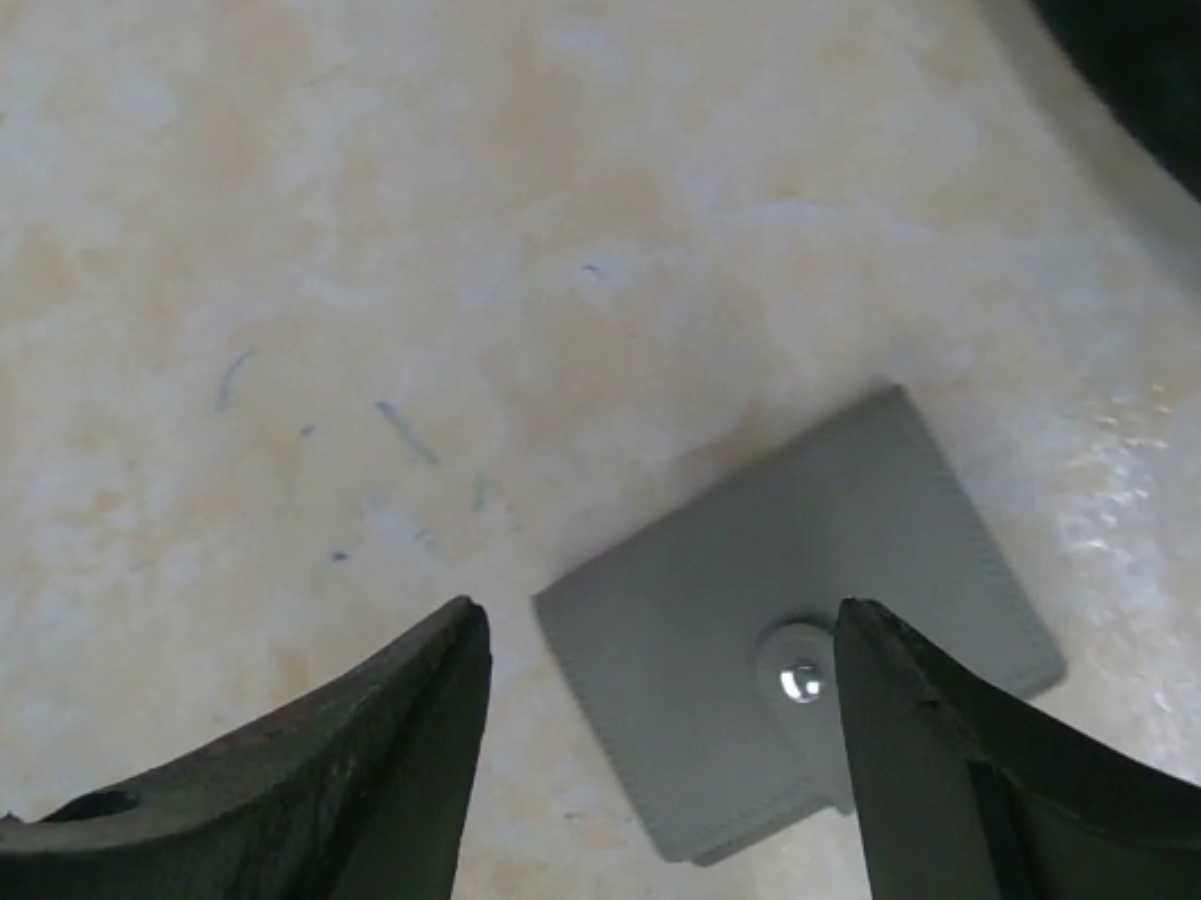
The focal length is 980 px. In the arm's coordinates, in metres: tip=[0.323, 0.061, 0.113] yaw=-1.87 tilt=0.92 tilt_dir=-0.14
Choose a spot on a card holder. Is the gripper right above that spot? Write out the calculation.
Card holder: at (730, 613)
Where the gripper would land: (743, 581)
Offset right in the image ≈ -0.003 m
Offset up in the image ≈ -0.007 m
Image right, in the arm's axes = (cos(yaw), sin(yaw)) = (cos(-1.87), sin(-1.87)) = (-0.295, -0.956)
Image up, in the arm's axes = (-sin(yaw), cos(yaw)) = (0.956, -0.295)
Move = offset right × image right + offset up × image up = -0.003 × (-0.295, -0.956) + (-0.007) × (0.956, -0.295) = (-0.006, 0.005) m
New position = tip + move = (0.323, 0.061) + (-0.006, 0.005) = (0.317, 0.066) m
Length of the move = √((-0.006)² + 0.005²) = 0.008 m
Lined up (within 0.02 m)? 0.008 < 0.02, so yes
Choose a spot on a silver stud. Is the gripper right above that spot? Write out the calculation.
Silver stud: at (796, 669)
Where the gripper would land: (743, 581)
Offset right in the image ≈ 0.012 m
Offset up in the image ≈ -0.019 m
Image right, in the arm's axes = (cos(yaw), sin(yaw)) = (cos(-1.87), sin(-1.87)) = (-0.295, -0.956)
Image up, in the arm's axes = (-sin(yaw), cos(yaw)) = (0.956, -0.295)
Move = offset right × image right + offset up × image up = 0.012 × (-0.295, -0.956) + (-0.019) × (0.956, -0.295) = (-0.022, -0.006) m
New position = tip + move = (0.323, 0.061) + (-0.022, -0.006) = (0.301, 0.055) m
Length of the move = √((-0.022)² + (-0.006)²) = 0.023 m
Lined up (within 0.02 m)? 0.023 ≥ 0.02, so no
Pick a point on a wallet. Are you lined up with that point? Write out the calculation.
Wallet: at (796, 542)
Where the gripper would land: (743, 581)
Offset right in the image ≈ 0.012 m
Offset up in the image ≈ 0.009 m
Image right, in the arm's axes = (cos(yaw), sin(yaw)) = (cos(-1.87), sin(-1.87)) = (-0.295, -0.956)
Image up, in the arm's axes = (-sin(yaw), cos(yaw)) = (0.956, -0.295)
Move = offset right × image right + offset up × image up = 0.012 × (-0.295, -0.956) + 0.009 × (0.956, -0.295) = (0.005, -0.014) m
New position = tip + move = (0.323, 0.061) + (0.005, -0.014) = (0.328, 0.047) m
Length of the move = √(0.005² + (-0.014)²) = 0.015 m
Lined up (within 0.02 m)? 0.015 < 0.02, so yes
